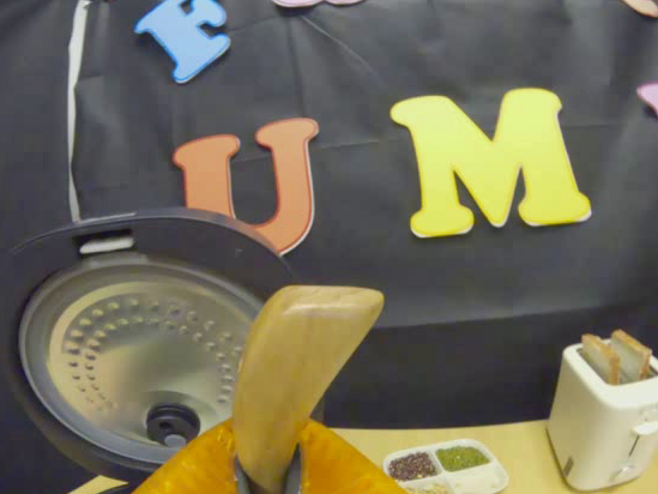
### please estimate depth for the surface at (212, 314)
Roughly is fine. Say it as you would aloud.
two hundred one millimetres

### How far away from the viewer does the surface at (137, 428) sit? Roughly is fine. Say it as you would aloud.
two hundred eighteen millimetres

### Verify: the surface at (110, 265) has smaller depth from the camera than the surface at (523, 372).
yes

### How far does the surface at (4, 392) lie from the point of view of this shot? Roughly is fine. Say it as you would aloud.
five hundred fifty millimetres

